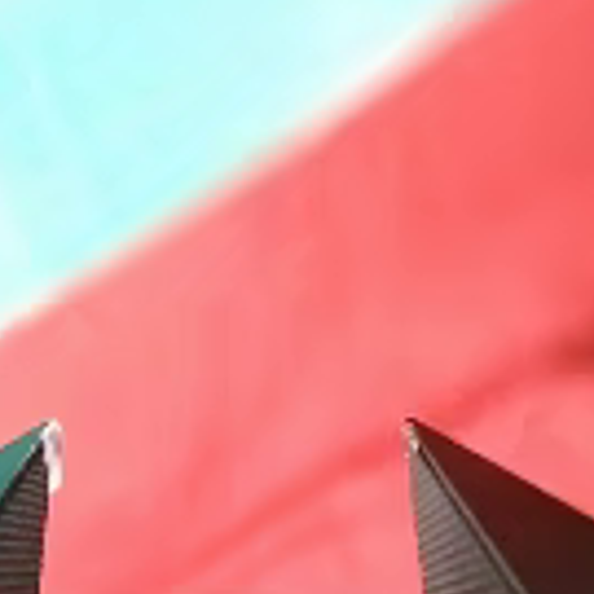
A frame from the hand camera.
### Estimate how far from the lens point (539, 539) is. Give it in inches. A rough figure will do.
5 inches or so.

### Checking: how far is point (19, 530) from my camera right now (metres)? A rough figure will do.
0.14 metres from the camera.

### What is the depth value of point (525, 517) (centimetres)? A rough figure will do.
Roughly 13 centimetres from the viewpoint.

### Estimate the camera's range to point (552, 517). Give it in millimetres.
About 130 millimetres from the camera.

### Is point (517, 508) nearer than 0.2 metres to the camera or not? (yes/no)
yes

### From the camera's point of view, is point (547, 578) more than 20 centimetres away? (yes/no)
no

